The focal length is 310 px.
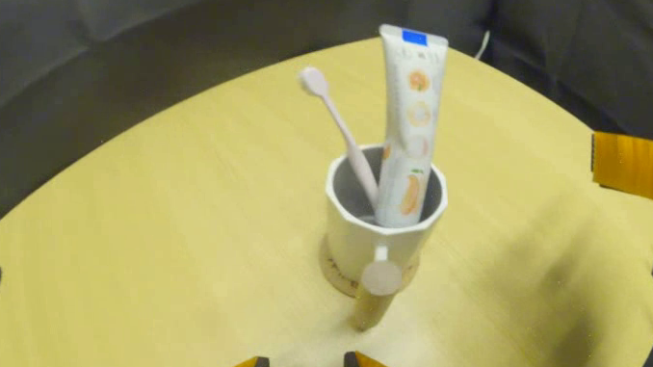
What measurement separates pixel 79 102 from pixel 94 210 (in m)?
0.217

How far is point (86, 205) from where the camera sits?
12.89 inches

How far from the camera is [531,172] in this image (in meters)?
0.353

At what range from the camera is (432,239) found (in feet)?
0.950

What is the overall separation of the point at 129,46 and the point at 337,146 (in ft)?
1.210

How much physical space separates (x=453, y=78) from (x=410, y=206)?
423 mm

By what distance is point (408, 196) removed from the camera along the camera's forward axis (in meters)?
0.188

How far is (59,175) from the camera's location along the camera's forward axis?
0.375 m

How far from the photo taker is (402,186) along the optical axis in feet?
0.614

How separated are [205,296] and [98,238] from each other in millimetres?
178

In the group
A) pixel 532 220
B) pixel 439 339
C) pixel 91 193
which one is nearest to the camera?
pixel 439 339

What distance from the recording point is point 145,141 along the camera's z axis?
406 millimetres

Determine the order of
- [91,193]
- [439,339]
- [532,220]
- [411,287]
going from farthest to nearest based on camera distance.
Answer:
[91,193]
[532,220]
[411,287]
[439,339]

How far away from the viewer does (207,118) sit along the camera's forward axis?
1.399 feet

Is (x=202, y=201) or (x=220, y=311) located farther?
(x=202, y=201)

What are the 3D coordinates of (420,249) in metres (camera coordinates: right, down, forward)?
(0.070, 0.052, 0.211)

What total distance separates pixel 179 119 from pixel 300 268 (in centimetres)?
33.3

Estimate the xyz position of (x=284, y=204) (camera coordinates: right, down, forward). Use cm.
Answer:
(-4.4, 2.5, 32.1)

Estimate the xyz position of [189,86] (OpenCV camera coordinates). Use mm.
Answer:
(-227, -200, 464)

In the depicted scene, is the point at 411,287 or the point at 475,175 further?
the point at 475,175

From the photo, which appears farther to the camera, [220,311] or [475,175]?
[475,175]

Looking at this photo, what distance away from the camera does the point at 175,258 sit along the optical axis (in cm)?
27.8

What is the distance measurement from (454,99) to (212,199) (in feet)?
1.304
